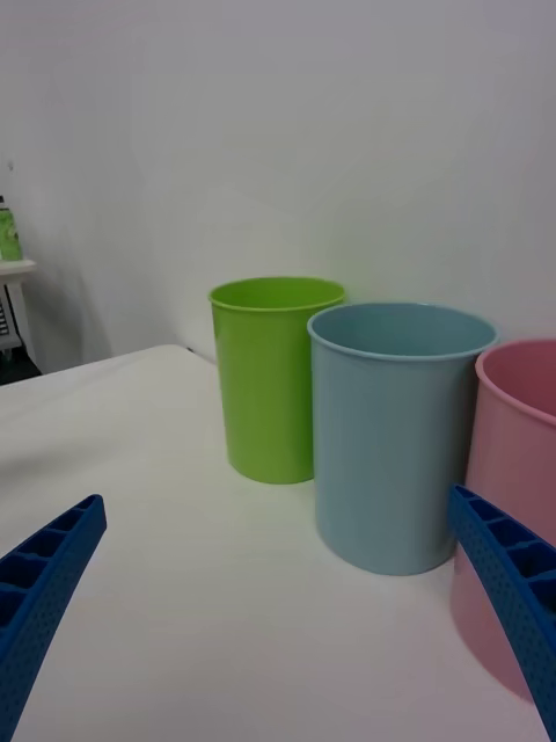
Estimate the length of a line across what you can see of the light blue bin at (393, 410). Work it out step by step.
Actual size ≈ 26.5 cm
Edge pixels: (402, 304), (402, 574)
Size in the image = 574 − 304 = 270 px
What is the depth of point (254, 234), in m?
0.71
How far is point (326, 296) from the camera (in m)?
0.58
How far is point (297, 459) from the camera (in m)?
0.54
